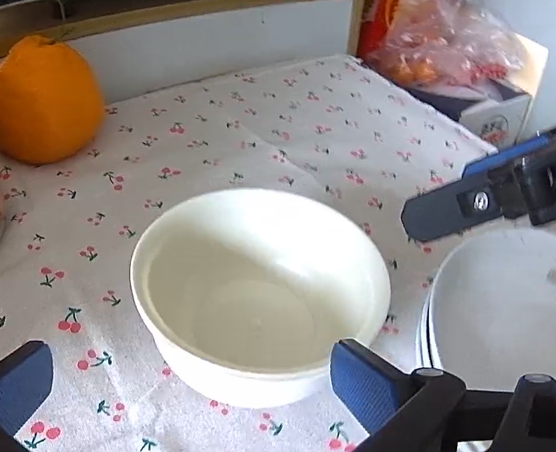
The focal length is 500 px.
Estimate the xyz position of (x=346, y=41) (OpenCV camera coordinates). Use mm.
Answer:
(98, -244, 631)

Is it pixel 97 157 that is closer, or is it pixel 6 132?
pixel 6 132

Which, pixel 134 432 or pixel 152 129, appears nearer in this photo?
pixel 134 432

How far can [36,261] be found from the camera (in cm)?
27.3

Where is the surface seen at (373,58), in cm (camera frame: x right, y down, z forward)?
(16.7, -27.6, 79.0)

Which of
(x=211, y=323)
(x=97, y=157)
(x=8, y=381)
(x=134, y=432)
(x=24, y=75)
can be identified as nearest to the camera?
(x=8, y=381)

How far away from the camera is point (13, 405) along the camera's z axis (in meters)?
0.098

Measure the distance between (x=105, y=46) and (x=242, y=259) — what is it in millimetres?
295

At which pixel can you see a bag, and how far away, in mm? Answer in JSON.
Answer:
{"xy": [450, 38], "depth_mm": 731}

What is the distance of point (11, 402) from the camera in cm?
9.7

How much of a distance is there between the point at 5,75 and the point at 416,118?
1.230 ft

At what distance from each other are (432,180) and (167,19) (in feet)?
0.963

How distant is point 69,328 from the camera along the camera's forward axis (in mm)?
243

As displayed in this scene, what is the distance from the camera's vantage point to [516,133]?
0.857 metres

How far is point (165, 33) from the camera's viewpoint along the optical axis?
18.20 inches

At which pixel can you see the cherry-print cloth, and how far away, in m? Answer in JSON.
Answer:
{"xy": [229, 125], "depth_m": 0.431}

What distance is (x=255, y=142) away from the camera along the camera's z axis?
411 mm

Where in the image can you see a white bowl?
(259,295)

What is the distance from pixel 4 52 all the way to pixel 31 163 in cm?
11.6

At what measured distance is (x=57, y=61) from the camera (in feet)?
1.049
